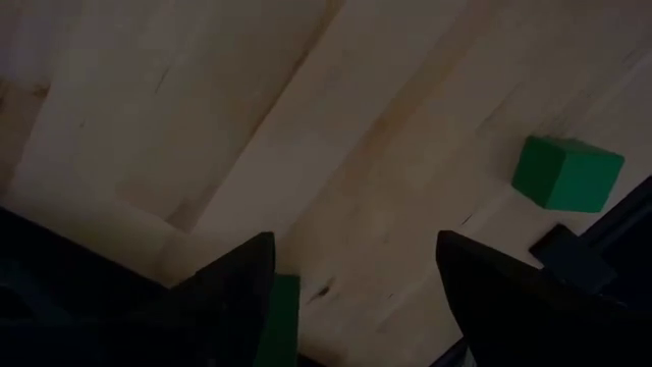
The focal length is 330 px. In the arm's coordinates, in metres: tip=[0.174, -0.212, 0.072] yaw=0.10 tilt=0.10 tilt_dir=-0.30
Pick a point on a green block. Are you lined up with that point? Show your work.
Green block: at (566, 169)
Going straight down, the gripper lands at: (334, 169)
Gap right in the image ~ 0.106 m
Gap up in the image ~ 0.007 m
Image right, in the arm's axes = (cos(yaw), sin(yaw)) = (cos(0.10), sin(0.10)) = (0.995, 0.100)
Image up, in the arm's axes = (-sin(yaw), cos(yaw)) = (-0.100, 0.995)
Move = gap right * image right + gap up * image up = 0.106 * (0.995, 0.100) + 0.007 * (-0.100, 0.995) = (0.105, 0.018) m
Goal = tip + move = (0.174, -0.212) + (0.105, 0.018) = (0.279, -0.194) m
Distance to move = sqrt(0.105**2 + 0.018**2) = 0.107 m
Lined up (within 0.02 m)? 0.107 >= 0.02, so no
